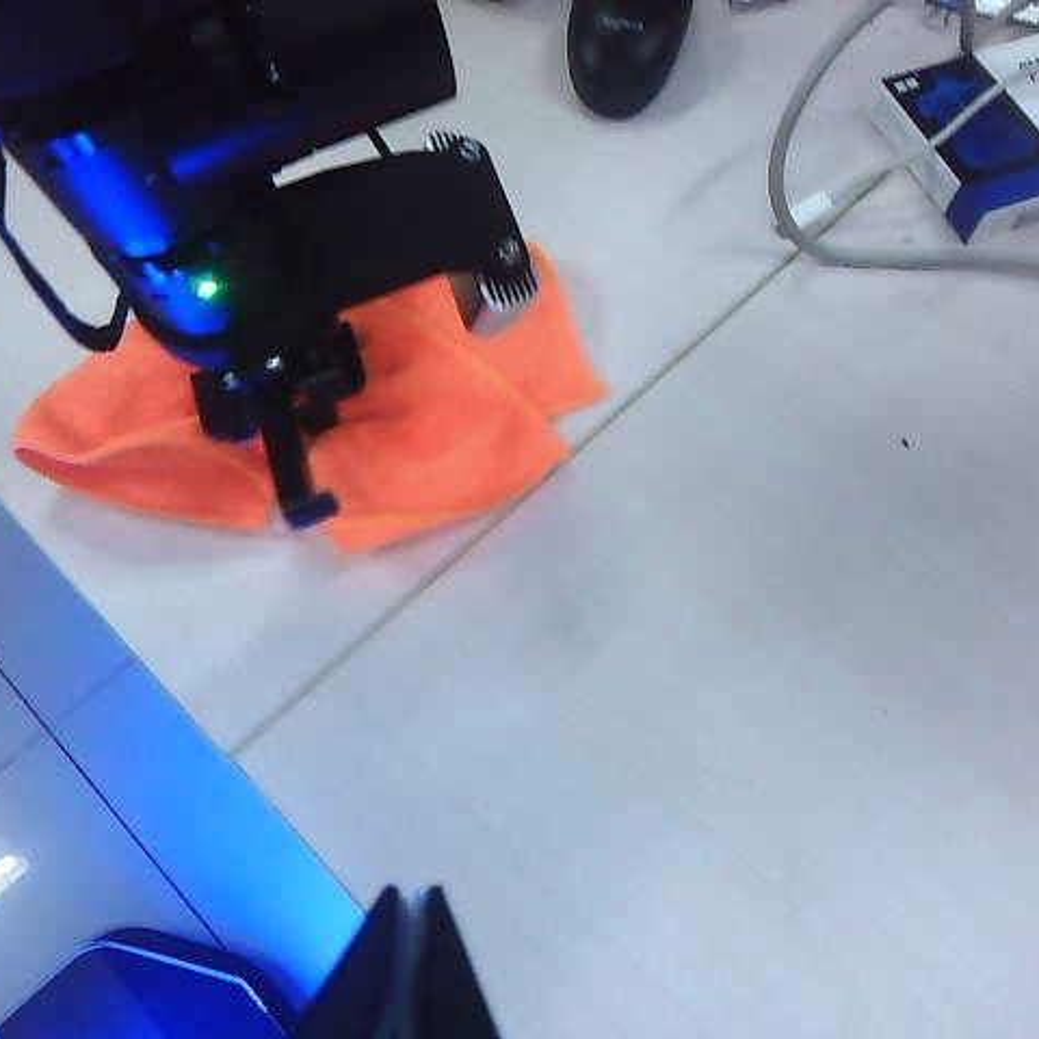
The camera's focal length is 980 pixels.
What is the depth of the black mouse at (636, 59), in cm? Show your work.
Real size ≈ 5.4 cm
Opposite edges: (568, 59), (674, 59)
Apparent size = 674 − 568 = 106 px
Distance from the camera = focal length × real size ÷ apparent size = 980 × 5.4 ÷ 106 = 49.9 cm
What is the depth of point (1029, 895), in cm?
34.4
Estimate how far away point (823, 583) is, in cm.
39.8
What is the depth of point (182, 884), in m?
1.060
